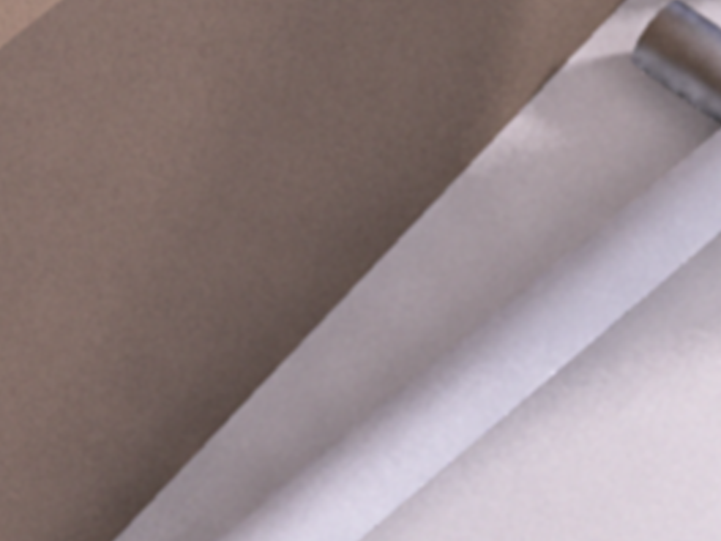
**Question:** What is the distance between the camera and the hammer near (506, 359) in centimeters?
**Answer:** Its depth is about 51.5 cm.

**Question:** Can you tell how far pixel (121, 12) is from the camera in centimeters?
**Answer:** Pixel (121, 12) sits about 32.9 cm away.

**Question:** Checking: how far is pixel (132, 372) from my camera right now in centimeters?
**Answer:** Around 43.4 cm.

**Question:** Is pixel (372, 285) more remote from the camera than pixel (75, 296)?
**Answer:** Yes.

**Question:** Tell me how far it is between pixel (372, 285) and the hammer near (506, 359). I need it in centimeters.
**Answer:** Looks like 6.0 cm.

